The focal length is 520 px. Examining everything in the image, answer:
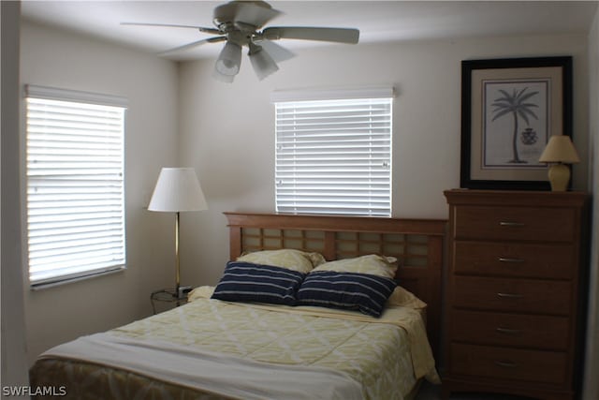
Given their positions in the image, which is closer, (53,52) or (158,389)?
(158,389)

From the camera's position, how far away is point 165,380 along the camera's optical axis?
231cm

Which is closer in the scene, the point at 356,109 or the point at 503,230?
the point at 503,230

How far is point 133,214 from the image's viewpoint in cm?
425

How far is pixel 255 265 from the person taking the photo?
3863 mm

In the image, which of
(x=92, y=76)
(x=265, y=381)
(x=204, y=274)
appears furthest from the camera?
(x=204, y=274)

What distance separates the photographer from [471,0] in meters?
2.90

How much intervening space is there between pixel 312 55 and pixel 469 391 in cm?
277

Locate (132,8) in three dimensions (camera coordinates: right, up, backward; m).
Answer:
(-0.99, 1.13, -3.07)

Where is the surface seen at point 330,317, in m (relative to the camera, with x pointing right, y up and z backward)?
(0.20, -0.76, -3.37)

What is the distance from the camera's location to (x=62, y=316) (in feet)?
11.9

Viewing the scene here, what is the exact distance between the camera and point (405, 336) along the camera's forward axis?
3152mm

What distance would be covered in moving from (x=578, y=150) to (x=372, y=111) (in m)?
1.50

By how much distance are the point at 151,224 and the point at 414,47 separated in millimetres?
2613

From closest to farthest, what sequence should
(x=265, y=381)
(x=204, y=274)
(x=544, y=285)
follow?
(x=265, y=381)
(x=544, y=285)
(x=204, y=274)

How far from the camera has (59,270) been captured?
358cm

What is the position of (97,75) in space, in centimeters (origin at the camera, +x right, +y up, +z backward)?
(-152, 94, -388)

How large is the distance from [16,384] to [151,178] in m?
4.05

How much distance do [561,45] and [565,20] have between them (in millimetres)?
390

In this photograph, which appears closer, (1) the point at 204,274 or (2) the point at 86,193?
(2) the point at 86,193

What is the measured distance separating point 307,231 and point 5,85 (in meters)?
3.79

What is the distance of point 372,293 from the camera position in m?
3.40

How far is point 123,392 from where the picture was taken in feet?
7.74
